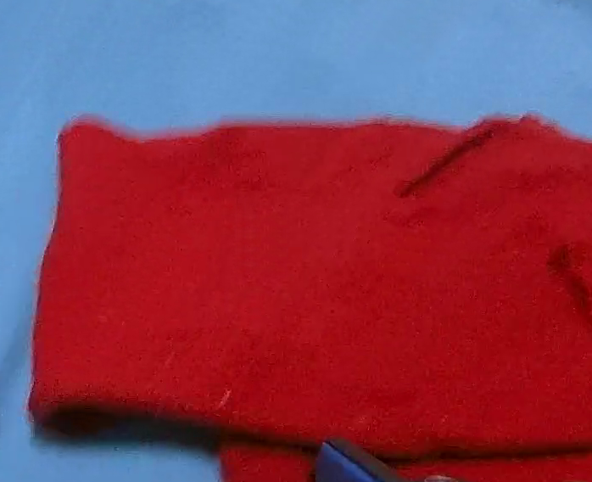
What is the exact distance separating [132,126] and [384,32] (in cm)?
28.3

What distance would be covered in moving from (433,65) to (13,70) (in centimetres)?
29.7

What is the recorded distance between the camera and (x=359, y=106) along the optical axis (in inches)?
14.35

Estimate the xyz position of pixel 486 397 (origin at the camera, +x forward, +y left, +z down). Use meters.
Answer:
(0.181, -0.059, 0.045)

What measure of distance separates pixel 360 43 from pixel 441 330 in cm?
31.1

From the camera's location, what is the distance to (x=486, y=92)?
439 mm

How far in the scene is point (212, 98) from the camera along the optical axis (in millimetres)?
332

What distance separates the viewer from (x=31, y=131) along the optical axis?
0.892 ft

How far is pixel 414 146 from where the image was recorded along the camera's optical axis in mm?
304

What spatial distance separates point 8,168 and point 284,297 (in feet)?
0.437

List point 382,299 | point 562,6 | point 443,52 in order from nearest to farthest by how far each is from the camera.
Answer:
1. point 382,299
2. point 443,52
3. point 562,6

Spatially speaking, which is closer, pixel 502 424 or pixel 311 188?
pixel 502 424

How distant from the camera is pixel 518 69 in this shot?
51.3 centimetres

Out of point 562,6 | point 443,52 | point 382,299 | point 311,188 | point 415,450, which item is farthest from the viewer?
point 562,6

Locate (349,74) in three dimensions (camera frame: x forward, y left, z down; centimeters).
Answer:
(40.4, -3.8, -10.8)

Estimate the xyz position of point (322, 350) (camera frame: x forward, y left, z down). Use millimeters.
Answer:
(186, -8, 32)

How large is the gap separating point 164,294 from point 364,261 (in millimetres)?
73

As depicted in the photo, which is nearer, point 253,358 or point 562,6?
point 253,358

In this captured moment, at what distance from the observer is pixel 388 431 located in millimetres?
164

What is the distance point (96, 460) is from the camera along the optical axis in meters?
0.150

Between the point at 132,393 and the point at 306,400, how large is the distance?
1.85 inches

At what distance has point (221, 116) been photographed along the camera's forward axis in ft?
1.044

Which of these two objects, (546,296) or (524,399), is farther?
(546,296)
